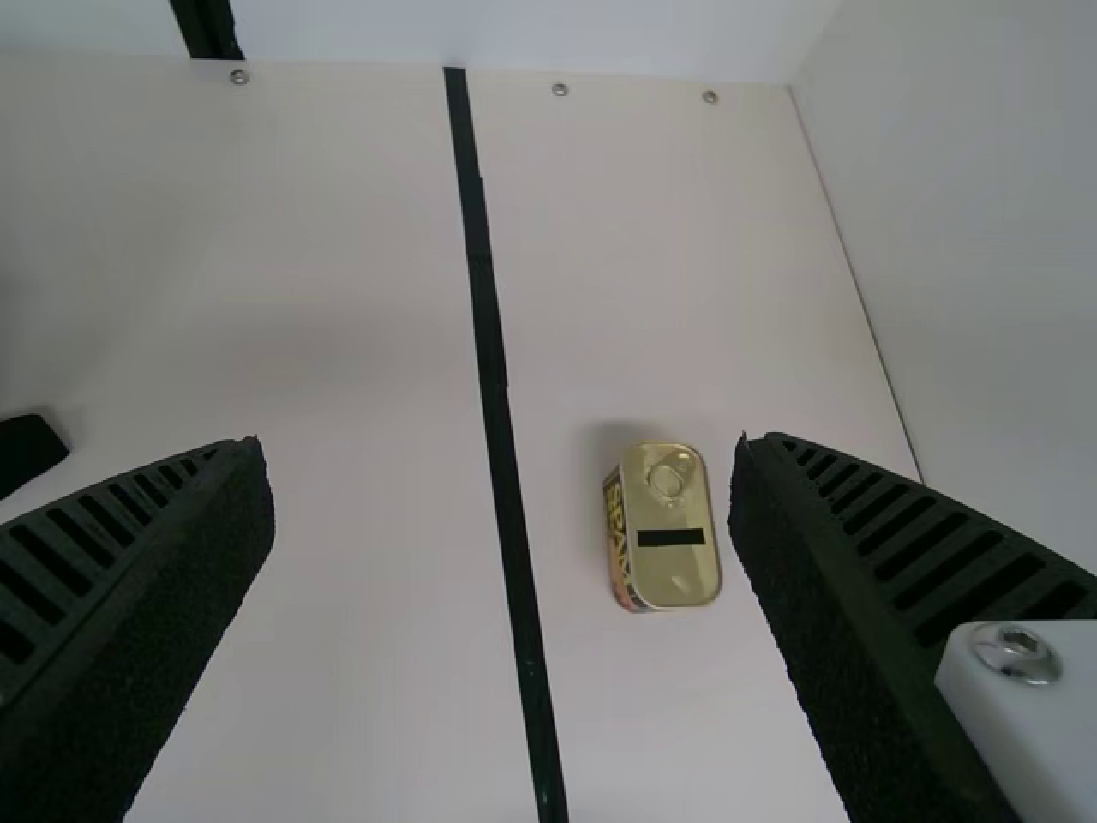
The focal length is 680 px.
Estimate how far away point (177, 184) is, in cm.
47.4
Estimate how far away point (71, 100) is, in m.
0.483
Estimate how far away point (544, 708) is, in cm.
39.3
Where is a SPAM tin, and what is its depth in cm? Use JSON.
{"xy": [667, 575], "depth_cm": 39.0}
